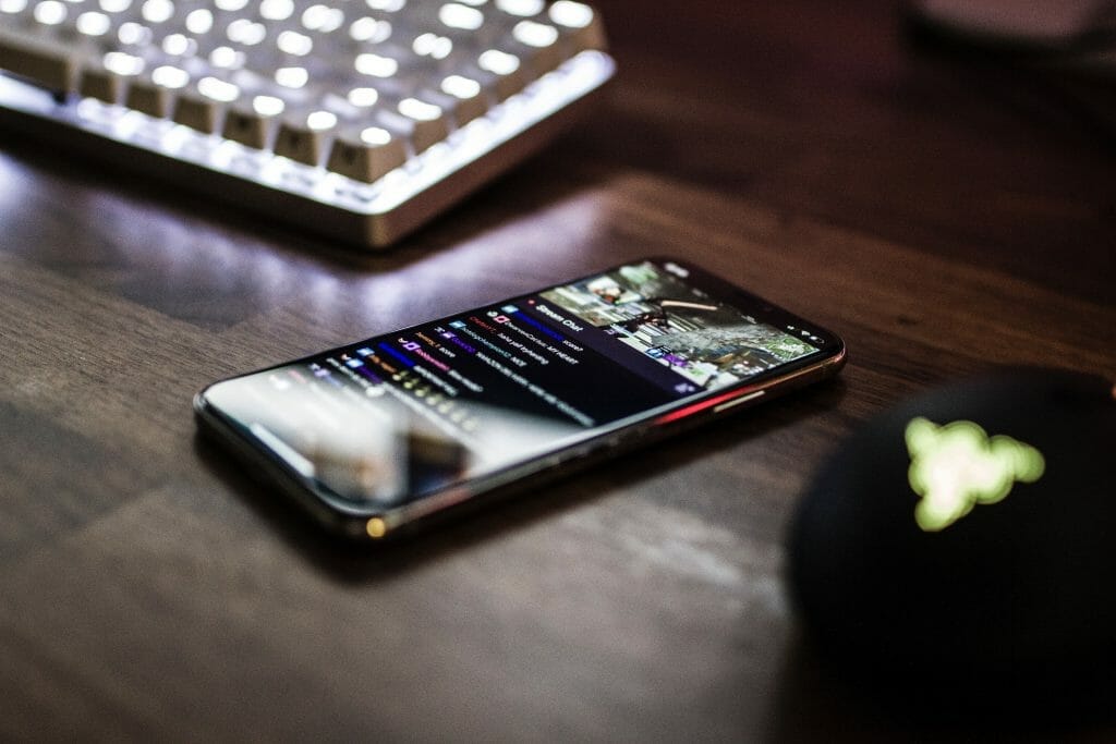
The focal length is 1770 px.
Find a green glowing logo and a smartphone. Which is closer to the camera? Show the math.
Green glowing logo: pixel (963, 468), depth ≈ 35.4 cm
Smartphone: pixel (511, 391), depth ≈ 42.8 cm
Depths: 35.4 < 42.8
Closer to the camera: green glowing logo
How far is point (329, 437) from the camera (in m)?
0.406
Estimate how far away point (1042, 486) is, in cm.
34.8
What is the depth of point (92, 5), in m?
0.602
